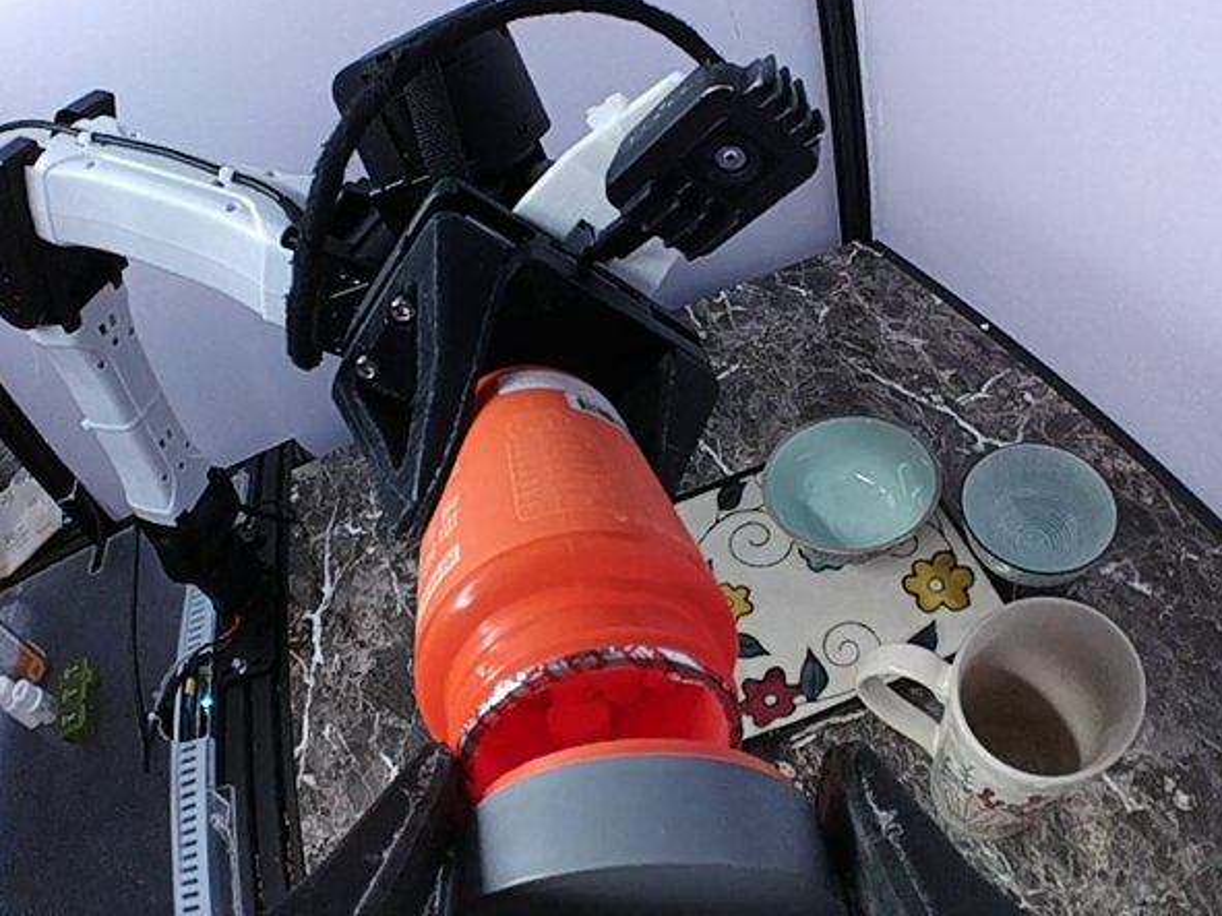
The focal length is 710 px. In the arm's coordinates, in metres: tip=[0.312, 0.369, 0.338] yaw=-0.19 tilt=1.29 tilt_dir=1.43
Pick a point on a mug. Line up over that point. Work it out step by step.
Mug: at (1041, 693)
Spot straight below the gripper: (645, 781)
Gap right in the picture ≈ 0.169 m
Gap up in the picture ≈ 0.108 m
Picture right, in the arm's axes = (cos(yaw), sin(yaw)) = (cos(-0.19), sin(-0.19)) = (0.982, -0.189)
Picture up, in the arm's axes = (-sin(yaw), cos(yaw)) = (0.189, 0.982)
Move = gap right × picture right + gap up × picture up = 0.169 × (0.982, -0.189) + 0.108 × (0.189, 0.982) = (0.186, 0.074) m
Goal = tip + move = (0.312, 0.369) + (0.186, 0.074) = (0.498, 0.443) m
Length of the move = √(0.186² + 0.074²) = 0.200 m
Already lined up (within 0.02 m)? 0.200 ≥ 0.02, so no
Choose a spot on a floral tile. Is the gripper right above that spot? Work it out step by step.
Floral tile: at (811, 617)
Spot straight below the gripper: (645, 781)
Gap right in the picture ≈ 0.055 m
Gap up in the picture ≈ 0.217 m
Picture right, in the arm's axes = (cos(yaw), sin(yaw)) = (cos(-0.19), sin(-0.19)) = (0.982, -0.189)
Picture up, in the arm's axes = (-sin(yaw), cos(yaw)) = (0.189, 0.982)
Move = gap right × picture right + gap up × picture up = 0.055 × (0.982, -0.189) + 0.217 × (0.189, 0.982) = (0.095, 0.203) m
Goal = tip + move = (0.312, 0.369) + (0.095, 0.203) = (0.407, 0.572) m
Length of the move = √(0.095² + 0.203²) = 0.224 m
Lined up (within 0.02 m)? 0.224 ≥ 0.02, so no
